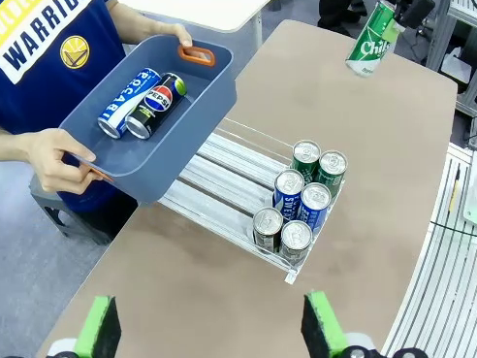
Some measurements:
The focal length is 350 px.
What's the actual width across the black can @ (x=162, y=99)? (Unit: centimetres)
A gripper closing on the black can @ (x=162, y=99) needs an opening of about 4.7 centimetres.
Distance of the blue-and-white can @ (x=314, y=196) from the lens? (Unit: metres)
Measured from the camera, the blue-and-white can @ (x=314, y=196) is 0.576 metres away.
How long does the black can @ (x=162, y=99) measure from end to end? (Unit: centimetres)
The maximum extent of the black can @ (x=162, y=99) is roughly 12.6 centimetres.
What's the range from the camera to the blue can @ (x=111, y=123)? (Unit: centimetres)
The camera is separated from the blue can @ (x=111, y=123) by 55.3 centimetres.
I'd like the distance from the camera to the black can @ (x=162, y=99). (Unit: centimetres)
The camera sees the black can @ (x=162, y=99) at a depth of 55.6 centimetres.
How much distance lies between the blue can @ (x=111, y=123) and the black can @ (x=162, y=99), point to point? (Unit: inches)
The actual distance between the blue can @ (x=111, y=123) and the black can @ (x=162, y=99) is close to 3.6 inches.
